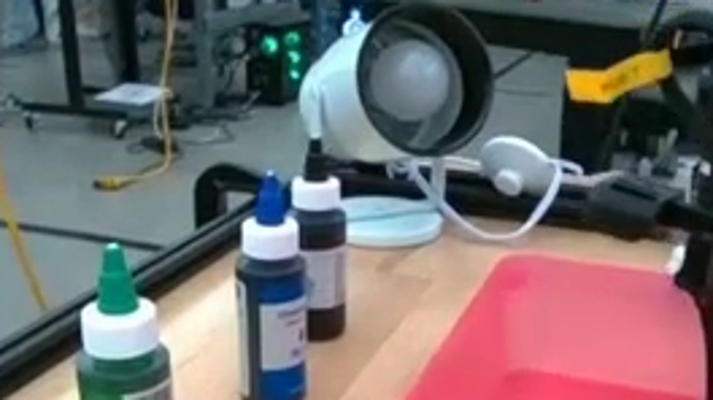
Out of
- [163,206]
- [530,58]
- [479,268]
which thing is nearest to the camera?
[479,268]

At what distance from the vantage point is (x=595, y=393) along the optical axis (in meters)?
0.457

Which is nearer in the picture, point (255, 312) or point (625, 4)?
point (255, 312)

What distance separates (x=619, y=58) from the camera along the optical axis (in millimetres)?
1068

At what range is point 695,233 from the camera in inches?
14.30

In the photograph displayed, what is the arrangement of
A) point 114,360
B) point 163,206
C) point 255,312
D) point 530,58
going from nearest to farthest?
point 114,360 → point 255,312 → point 530,58 → point 163,206

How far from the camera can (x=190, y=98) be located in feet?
12.837

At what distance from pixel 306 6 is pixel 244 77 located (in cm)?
45.1

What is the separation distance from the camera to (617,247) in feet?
2.252

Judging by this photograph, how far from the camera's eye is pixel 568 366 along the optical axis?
463 mm

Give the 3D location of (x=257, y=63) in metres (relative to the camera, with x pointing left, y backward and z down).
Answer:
(0.430, -4.095, -0.605)

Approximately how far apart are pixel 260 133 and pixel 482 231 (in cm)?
317.9

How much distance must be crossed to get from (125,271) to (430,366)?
12.7 centimetres

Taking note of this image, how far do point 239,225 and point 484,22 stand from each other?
574 millimetres

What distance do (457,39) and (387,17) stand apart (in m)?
0.052

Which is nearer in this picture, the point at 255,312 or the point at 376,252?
the point at 255,312

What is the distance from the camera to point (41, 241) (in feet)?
9.296

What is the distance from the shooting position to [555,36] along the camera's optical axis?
1.095 metres

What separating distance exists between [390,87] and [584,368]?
0.861 ft

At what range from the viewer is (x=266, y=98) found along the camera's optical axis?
13.931 ft

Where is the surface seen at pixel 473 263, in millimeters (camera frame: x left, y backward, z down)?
(-89, -646, 48)

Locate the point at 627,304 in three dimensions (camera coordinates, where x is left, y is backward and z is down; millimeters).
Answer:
(-142, -442, 54)

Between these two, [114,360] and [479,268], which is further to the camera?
[479,268]
